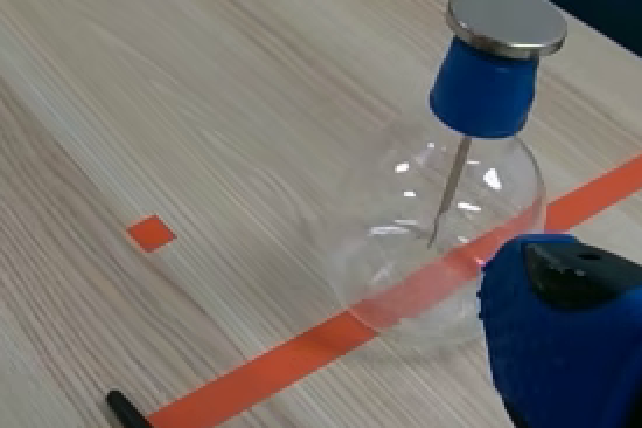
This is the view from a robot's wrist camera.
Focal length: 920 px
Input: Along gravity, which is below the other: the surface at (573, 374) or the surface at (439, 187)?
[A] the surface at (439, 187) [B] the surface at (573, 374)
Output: [A]
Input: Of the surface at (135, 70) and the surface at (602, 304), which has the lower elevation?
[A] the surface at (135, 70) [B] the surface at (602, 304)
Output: [A]
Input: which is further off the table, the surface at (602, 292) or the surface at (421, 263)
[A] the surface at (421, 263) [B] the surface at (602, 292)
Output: [B]
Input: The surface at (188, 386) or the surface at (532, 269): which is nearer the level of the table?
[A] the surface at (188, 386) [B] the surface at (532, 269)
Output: [A]
